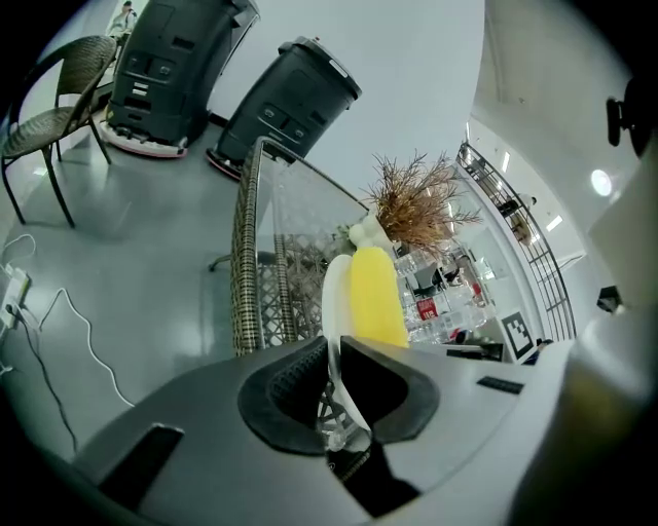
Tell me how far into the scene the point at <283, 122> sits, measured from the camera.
0.745 meters
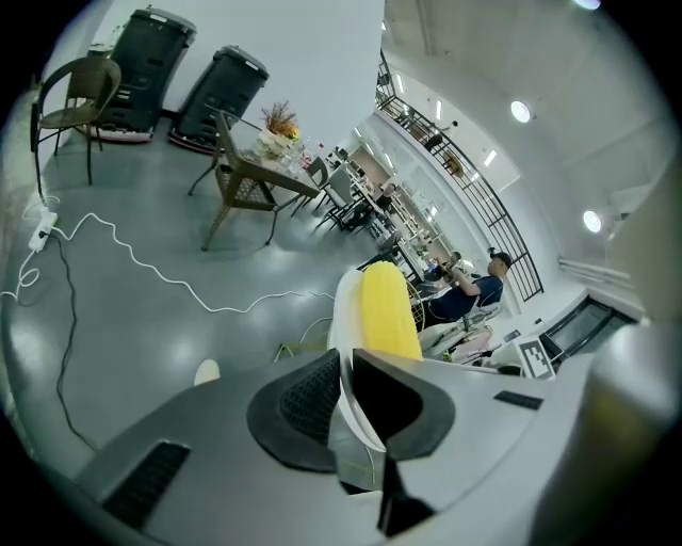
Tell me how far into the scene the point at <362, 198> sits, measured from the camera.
2.781 meters
